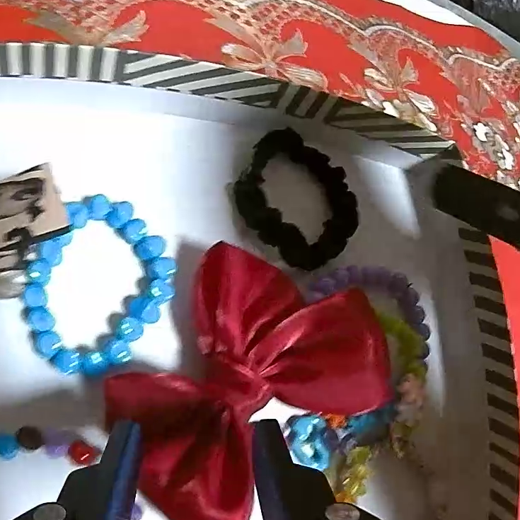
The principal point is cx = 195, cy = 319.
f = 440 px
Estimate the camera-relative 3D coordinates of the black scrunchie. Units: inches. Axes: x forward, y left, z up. (6.9, -1.0, 1.7)
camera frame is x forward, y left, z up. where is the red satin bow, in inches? (5.9, -1.7, -0.5)
